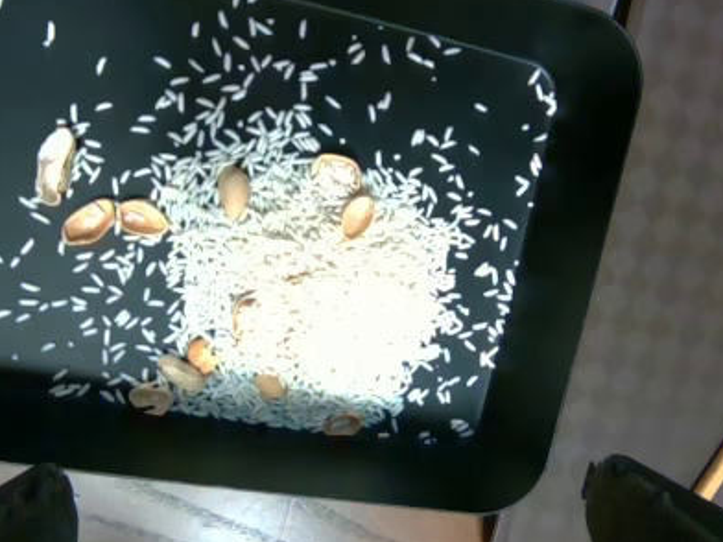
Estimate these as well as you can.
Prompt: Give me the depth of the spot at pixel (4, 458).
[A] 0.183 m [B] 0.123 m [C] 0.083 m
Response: A

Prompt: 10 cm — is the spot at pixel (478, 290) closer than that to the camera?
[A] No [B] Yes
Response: A

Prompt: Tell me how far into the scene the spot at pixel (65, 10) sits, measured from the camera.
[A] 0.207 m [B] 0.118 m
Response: A

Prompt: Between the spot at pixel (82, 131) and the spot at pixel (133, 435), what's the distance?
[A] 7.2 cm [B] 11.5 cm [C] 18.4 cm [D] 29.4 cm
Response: B

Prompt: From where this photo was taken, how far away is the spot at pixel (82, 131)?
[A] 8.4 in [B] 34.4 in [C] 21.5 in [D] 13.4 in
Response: A

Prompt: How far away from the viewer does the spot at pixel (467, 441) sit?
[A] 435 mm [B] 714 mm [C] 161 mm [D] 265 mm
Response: D

